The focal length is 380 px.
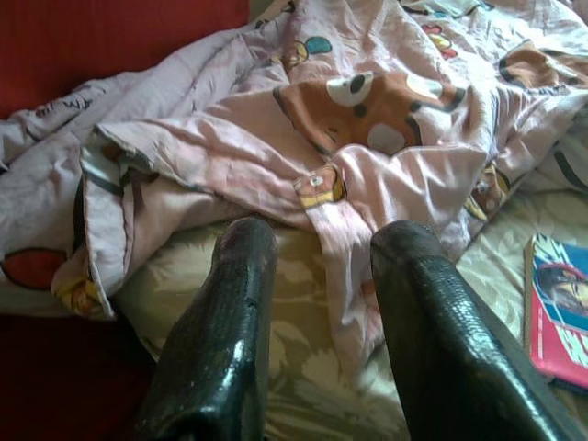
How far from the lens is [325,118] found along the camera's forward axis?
17.04 inches

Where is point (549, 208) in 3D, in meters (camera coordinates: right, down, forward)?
(0.289, -0.015, 0.418)

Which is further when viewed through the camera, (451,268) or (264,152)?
(264,152)

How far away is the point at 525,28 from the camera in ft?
2.304

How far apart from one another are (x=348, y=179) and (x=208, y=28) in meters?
0.466

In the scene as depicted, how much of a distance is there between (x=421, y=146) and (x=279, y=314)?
22.6 centimetres

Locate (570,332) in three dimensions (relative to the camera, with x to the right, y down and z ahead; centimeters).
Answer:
(23.4, 9.5, 31.4)

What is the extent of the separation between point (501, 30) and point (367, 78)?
450 millimetres

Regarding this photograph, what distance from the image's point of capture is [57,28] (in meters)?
0.420

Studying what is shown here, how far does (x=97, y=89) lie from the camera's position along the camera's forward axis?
1.530 feet

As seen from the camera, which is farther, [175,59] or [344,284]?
[175,59]

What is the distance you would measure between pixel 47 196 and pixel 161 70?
0.243 meters

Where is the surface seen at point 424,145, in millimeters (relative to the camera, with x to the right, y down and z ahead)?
(133, -79, 383)

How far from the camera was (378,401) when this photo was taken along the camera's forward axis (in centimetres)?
32.5

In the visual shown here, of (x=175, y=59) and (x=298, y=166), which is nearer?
(x=298, y=166)

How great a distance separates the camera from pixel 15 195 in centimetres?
38.1

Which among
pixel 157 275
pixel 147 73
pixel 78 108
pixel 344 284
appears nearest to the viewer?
pixel 344 284

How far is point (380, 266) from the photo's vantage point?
95mm

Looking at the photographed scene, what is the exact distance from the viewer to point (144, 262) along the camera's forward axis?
0.389m

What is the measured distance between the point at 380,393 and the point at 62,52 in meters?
0.518

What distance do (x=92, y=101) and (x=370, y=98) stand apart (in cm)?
34.1

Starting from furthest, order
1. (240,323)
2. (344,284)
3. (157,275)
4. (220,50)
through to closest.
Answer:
(220,50), (157,275), (344,284), (240,323)

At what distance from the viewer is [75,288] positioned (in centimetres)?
36.2
